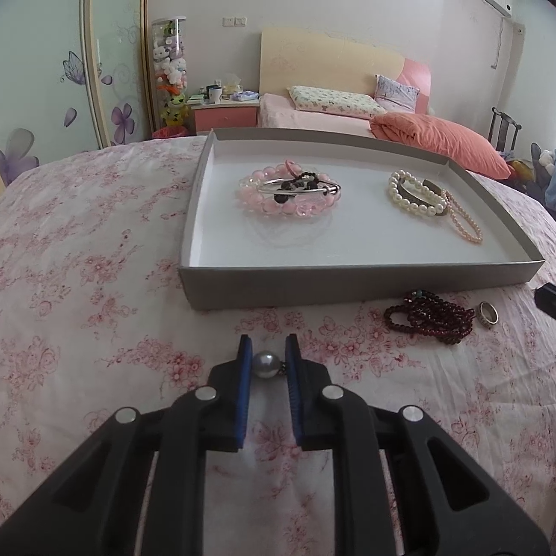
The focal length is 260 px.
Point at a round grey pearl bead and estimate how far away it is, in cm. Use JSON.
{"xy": [266, 363], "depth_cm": 11.7}
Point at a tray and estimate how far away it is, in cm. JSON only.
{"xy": [366, 249], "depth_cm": 18.4}
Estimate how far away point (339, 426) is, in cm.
6.2
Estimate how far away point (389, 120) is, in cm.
109.3
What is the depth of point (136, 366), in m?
0.119
